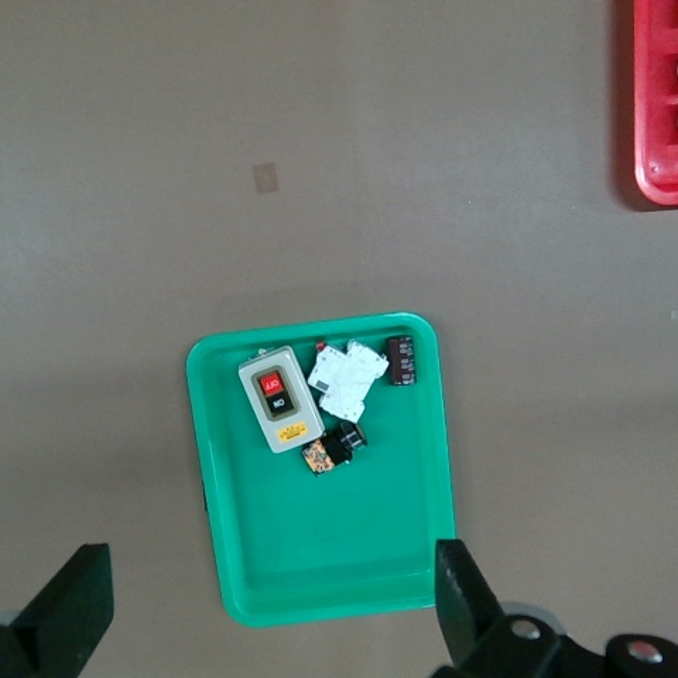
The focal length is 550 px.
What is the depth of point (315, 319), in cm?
59.0
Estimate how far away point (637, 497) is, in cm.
62.1
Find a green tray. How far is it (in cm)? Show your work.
Location: (332, 544)
Edge pixels: (308, 324), (343, 614)
Apparent size = √((343 − 308)² + (614 − 324)²) = 292 px
Real size ≈ 32.7 cm
Depth = focal length × real size ÷ apparent size = 550 × 32.7 ÷ 292 = 61.6 cm
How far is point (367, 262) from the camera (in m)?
0.582
